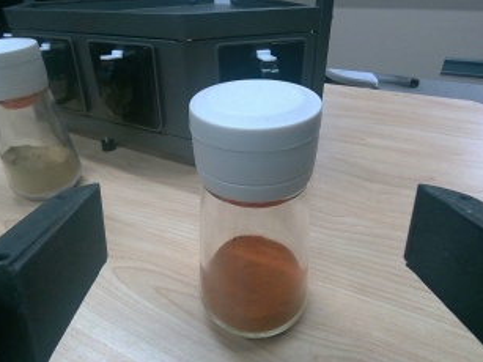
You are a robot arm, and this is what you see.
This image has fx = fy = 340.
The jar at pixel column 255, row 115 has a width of 48 mm.
